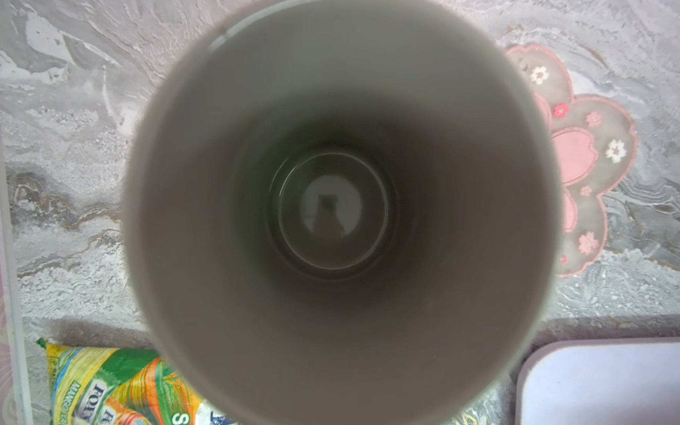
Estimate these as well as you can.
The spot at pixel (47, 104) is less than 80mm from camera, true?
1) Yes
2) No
2
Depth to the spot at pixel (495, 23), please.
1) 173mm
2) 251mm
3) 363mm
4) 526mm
1
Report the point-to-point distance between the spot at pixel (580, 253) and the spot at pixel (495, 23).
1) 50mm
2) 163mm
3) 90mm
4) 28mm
2
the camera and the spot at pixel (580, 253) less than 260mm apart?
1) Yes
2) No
1
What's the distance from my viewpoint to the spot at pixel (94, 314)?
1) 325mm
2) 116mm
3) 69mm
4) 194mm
4
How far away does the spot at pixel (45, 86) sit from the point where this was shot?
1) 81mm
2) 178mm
2
